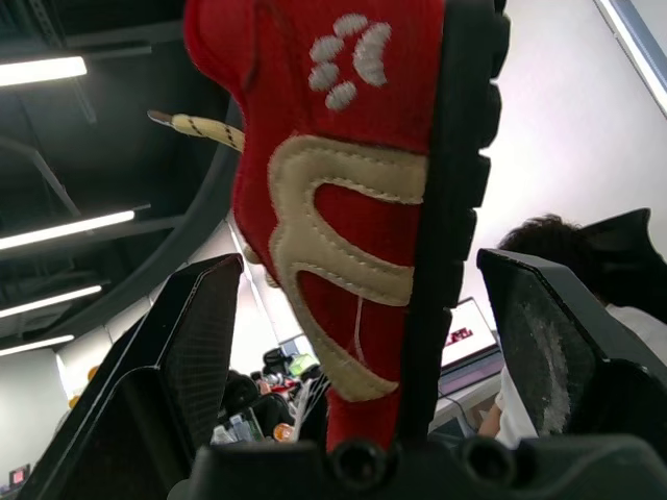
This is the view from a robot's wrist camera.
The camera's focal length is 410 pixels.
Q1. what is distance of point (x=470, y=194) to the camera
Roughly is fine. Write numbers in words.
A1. ninety-one millimetres

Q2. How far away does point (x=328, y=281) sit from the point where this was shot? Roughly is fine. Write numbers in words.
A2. ninety-nine millimetres

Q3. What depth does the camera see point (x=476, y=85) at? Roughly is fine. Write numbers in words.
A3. eighty-five millimetres

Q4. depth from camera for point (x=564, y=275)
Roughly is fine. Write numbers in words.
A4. seventy-nine millimetres

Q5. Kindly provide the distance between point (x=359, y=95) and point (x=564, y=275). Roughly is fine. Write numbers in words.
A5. fifty-six millimetres

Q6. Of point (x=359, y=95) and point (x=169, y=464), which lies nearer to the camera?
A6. point (x=169, y=464)

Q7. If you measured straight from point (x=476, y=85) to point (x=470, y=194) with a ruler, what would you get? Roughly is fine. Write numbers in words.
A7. twenty-three millimetres

